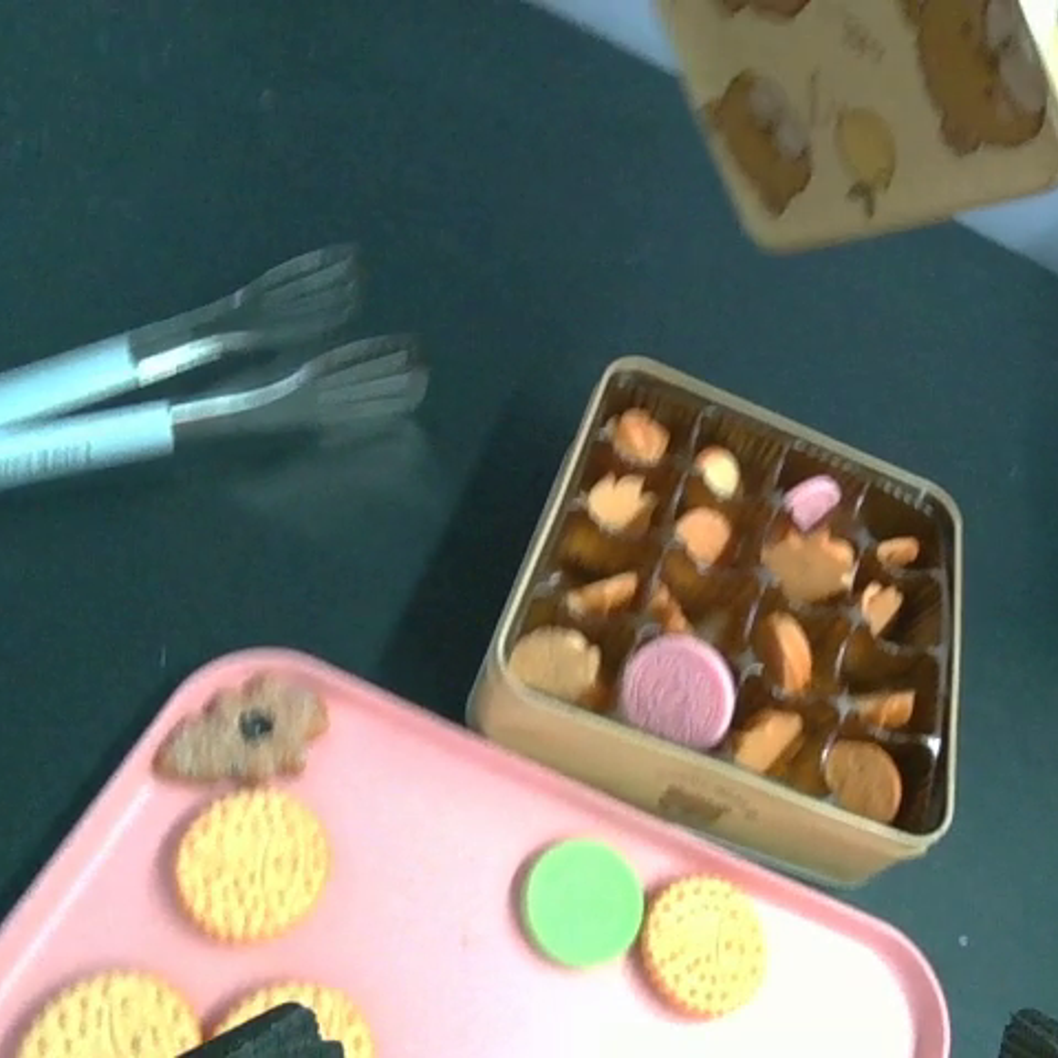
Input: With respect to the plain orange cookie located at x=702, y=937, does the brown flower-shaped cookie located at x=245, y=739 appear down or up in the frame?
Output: Up.
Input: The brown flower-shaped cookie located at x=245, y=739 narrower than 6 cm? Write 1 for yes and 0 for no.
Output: 1
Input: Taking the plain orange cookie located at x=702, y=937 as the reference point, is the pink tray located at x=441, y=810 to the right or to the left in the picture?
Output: Left.
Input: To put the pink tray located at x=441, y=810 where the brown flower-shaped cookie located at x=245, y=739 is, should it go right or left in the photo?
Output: Left.
